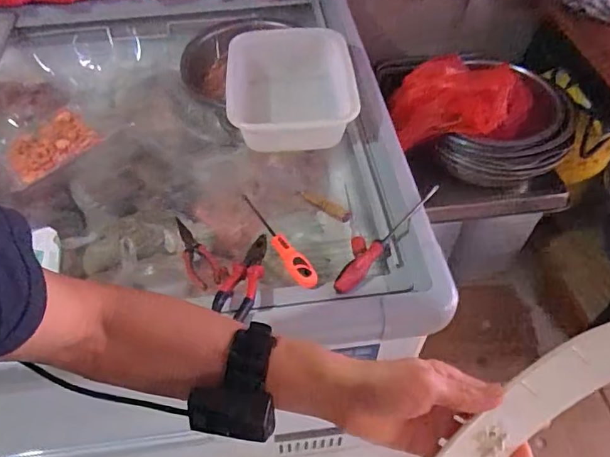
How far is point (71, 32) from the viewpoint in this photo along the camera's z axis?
124.1 cm

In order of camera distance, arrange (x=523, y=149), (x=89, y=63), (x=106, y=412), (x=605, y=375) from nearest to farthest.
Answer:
(x=605, y=375) → (x=106, y=412) → (x=523, y=149) → (x=89, y=63)

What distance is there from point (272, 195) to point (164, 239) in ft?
0.777

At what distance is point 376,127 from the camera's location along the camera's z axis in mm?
934

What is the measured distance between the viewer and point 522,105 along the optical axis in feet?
3.836

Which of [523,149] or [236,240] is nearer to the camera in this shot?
[236,240]

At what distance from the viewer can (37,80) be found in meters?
1.231

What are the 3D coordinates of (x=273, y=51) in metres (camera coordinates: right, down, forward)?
(-0.066, -0.370, 1.021)

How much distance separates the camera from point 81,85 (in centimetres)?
133.1

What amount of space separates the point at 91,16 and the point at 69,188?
0.465 metres

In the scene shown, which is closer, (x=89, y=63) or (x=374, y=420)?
(x=374, y=420)

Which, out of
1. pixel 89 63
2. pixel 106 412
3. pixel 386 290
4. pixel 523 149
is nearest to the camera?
pixel 386 290

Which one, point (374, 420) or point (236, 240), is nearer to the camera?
point (374, 420)

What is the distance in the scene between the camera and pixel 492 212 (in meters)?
1.322

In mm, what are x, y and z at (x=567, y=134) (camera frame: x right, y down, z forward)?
(600, -216, 1156)

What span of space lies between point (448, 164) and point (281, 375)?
943 mm

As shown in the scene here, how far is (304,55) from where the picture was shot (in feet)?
3.335

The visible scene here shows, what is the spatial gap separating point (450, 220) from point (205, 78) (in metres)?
0.752

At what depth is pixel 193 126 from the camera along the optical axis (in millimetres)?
1098

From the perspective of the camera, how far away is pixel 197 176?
1118 mm

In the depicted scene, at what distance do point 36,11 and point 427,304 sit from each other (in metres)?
1.161

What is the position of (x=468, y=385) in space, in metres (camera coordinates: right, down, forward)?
(0.131, 0.126, 0.411)

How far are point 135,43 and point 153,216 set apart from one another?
0.527 m
